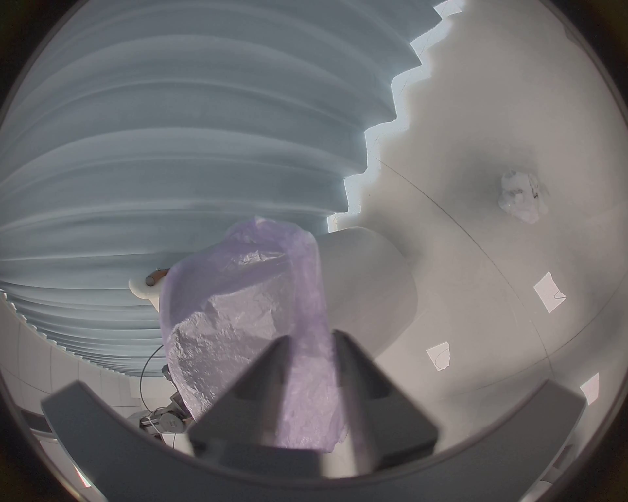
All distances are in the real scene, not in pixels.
Going straight from pixel 275,110 to pixel 421,132 covers 393 millimetres.
The distance from the camera to pixel 209,139 is 307 millimetres.
In camera coordinates, pixel 381,142 has a depth of 485 millimetres.
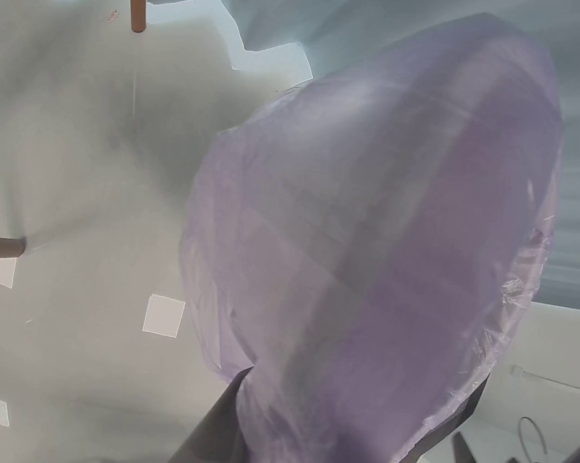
Going straight from pixel 96,136 to pixel 87,222 covers 135 millimetres.
The distance from the camera to pixel 151,388 is 323 millimetres.
In camera coordinates, pixel 96,136 has a depth of 285 millimetres.
